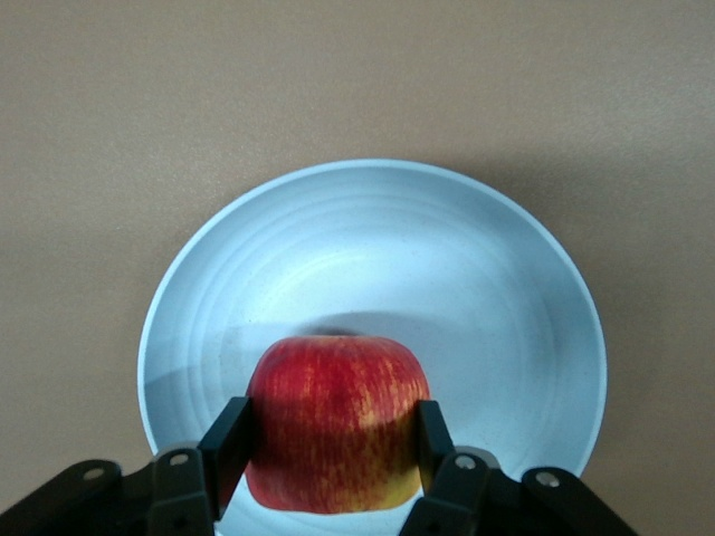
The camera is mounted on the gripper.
Of the light blue plate near 369,246 and the red apple near 336,420, which has the smaller depth? The closer one is the red apple.
Can you tell if the spot at 213,388 is closer to the camera than the spot at 268,449? (Y/N) N.
what is distance of the spot at 611,431 to the camera The camera is 215 mm from the spot at 611,431.
